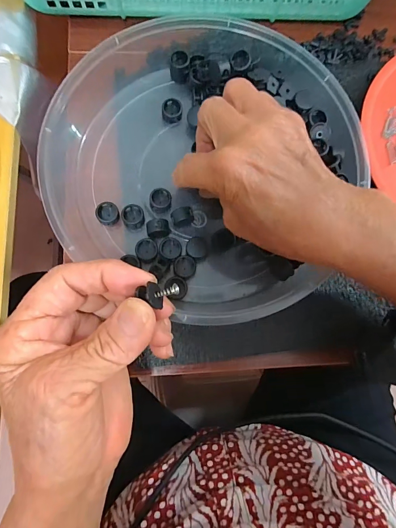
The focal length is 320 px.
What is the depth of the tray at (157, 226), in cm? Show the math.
Endpoints: (37, 170), (369, 170)
Real size ≈ 26.3 cm
Size in the image = 369 − 37 = 332 px
Distance from the camera = focal length × real size / size in the image = 320 × 26.3 / 332 = 25.3 cm
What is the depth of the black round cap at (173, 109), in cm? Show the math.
Endpoints: (172, 97), (172, 124)
Real size ≈ 2.2 cm
Size in the image = 124 − 97 = 27 px
Distance from the camera = focal length × real size / size in the image = 320 × 2.2 / 27 = 26.1 cm
